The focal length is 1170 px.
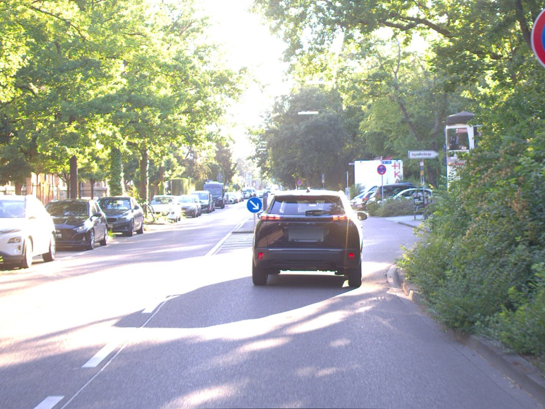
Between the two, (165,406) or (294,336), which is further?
(294,336)

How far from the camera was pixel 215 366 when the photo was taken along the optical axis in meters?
10.2

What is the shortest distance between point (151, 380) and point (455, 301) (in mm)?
4049

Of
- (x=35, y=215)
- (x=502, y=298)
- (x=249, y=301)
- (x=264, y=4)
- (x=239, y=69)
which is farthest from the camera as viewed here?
(x=239, y=69)

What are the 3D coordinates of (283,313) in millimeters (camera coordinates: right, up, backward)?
(134, -1342, -14534)

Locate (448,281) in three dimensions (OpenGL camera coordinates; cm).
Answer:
(223, -97, -1471)

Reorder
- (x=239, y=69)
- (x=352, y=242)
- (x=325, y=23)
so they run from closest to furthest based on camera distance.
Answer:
(x=352, y=242), (x=325, y=23), (x=239, y=69)

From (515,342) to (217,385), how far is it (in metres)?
2.64

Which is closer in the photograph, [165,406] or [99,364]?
[165,406]

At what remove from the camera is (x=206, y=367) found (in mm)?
10024

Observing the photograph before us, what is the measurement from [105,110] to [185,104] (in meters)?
14.3

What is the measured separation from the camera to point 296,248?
58.2ft

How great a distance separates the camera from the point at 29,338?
12.3 meters

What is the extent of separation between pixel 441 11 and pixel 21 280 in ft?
54.1

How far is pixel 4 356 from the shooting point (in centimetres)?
1101

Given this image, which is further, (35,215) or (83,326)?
(35,215)

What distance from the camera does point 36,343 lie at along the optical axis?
469 inches

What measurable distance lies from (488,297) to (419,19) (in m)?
21.8

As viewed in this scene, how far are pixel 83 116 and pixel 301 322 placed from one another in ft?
88.7

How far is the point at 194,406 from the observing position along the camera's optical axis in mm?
8260

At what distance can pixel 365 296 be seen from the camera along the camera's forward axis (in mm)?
16960

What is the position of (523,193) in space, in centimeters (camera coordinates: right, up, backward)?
(282, 13, -1311)

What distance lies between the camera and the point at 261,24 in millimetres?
35093
